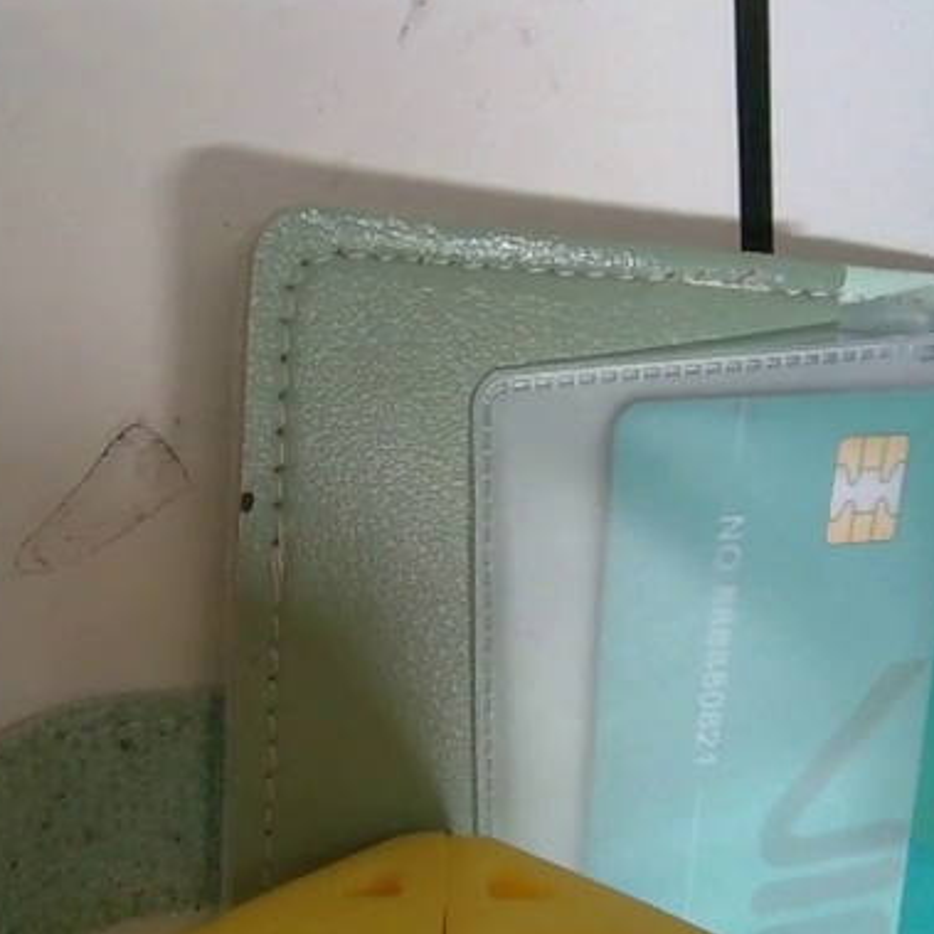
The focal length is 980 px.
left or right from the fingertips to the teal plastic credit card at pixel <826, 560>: right
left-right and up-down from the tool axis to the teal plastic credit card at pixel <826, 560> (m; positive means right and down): 0.039, -0.025
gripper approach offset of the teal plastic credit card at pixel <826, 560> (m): 0.019
